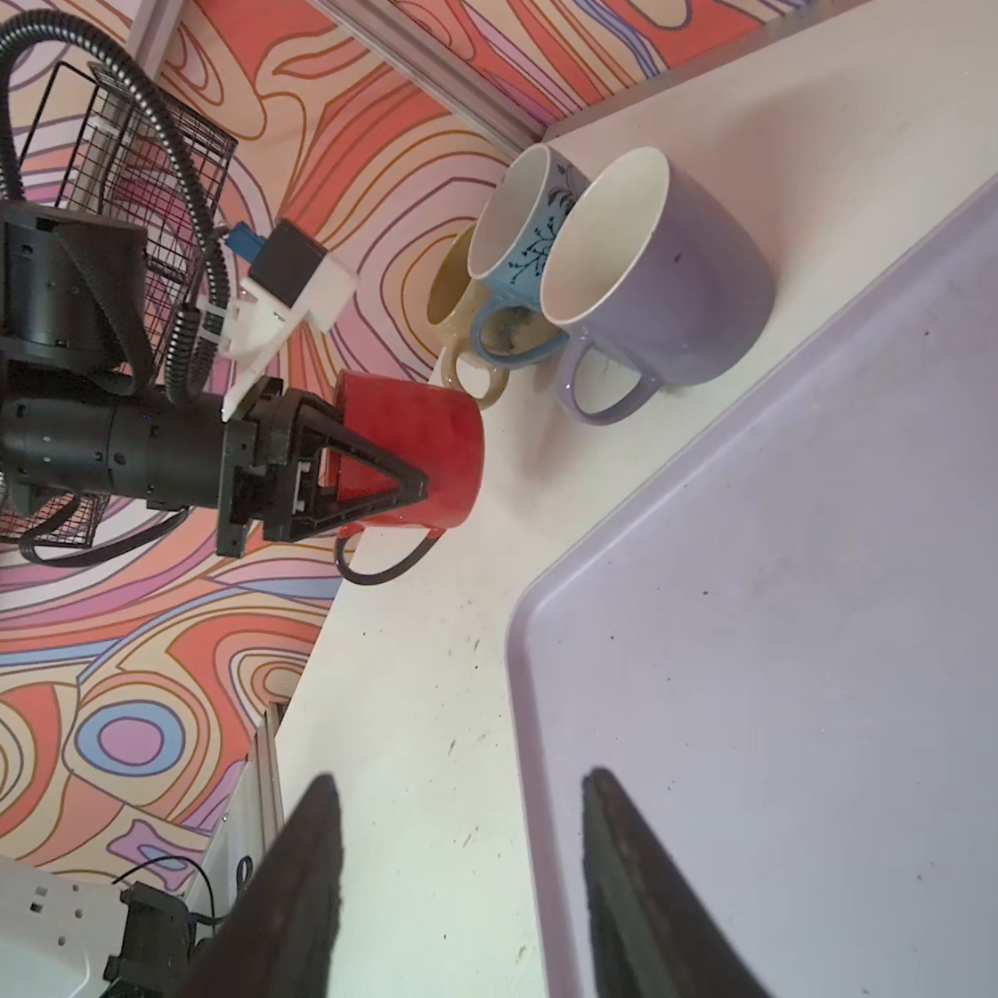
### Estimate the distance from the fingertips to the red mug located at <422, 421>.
Roughly 26.3 cm.

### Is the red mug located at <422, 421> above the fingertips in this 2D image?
Yes.

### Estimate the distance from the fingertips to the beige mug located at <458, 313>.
Roughly 36.4 cm.

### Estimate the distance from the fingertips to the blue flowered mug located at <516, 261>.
Roughly 29.9 cm.

